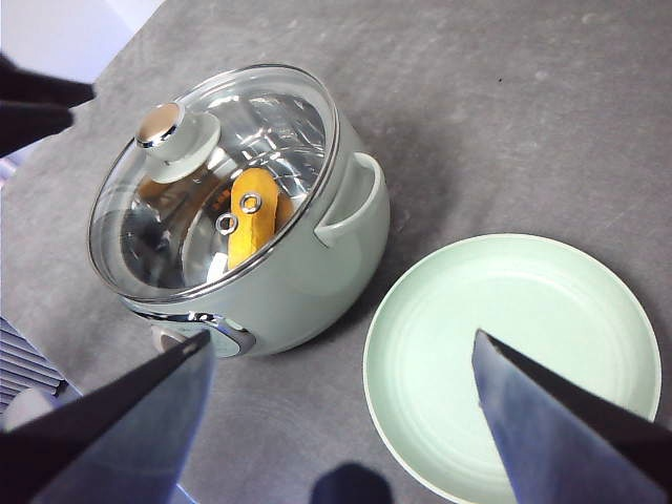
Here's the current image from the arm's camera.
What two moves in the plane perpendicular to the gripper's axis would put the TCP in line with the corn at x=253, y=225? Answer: It's 79 millimeters to the left and 58 millimeters down in the gripper's frame.
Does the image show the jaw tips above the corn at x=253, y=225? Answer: No.
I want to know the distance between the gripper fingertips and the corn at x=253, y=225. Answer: My estimate: 298 millimeters.
